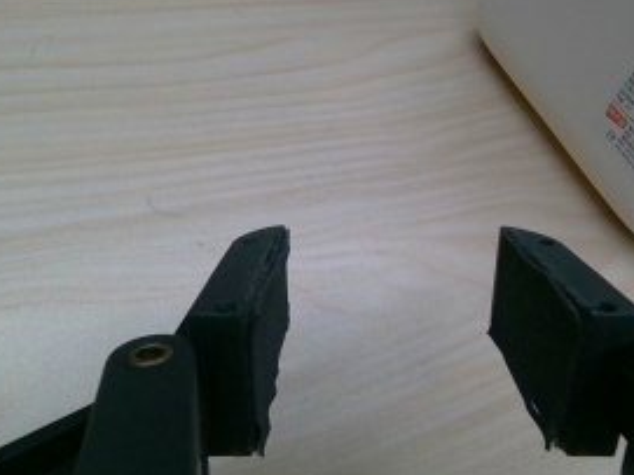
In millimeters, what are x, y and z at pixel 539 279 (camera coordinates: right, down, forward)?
(38, 7, 83)

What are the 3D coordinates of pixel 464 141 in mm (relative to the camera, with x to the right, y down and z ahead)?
(60, -39, 203)

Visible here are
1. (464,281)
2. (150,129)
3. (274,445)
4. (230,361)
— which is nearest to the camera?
(230,361)

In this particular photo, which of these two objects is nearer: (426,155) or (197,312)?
(197,312)

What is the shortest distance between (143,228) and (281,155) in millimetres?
55

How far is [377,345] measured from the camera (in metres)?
0.15

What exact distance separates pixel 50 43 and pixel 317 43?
4.29 inches

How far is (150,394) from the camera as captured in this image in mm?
64

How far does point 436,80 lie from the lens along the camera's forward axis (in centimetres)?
22.4

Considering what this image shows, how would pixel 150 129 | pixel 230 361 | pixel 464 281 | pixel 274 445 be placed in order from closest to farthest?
1. pixel 230 361
2. pixel 274 445
3. pixel 464 281
4. pixel 150 129

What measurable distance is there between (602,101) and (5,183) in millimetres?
200

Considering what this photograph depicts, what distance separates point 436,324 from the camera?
0.15m

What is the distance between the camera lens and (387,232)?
17.3 centimetres

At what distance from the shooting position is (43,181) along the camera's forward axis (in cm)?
17.0

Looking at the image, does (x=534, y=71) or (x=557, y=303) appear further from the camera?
(x=534, y=71)

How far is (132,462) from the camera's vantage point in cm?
5.4

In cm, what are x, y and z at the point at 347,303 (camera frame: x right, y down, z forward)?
(1.0, 2.0, 15.6)

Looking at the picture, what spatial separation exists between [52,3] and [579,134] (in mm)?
223

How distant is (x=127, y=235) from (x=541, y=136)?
0.17 meters

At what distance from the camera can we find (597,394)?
73mm

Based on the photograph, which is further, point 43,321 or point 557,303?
point 43,321

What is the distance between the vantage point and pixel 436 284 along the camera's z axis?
0.16 meters

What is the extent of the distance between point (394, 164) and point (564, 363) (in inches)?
4.98
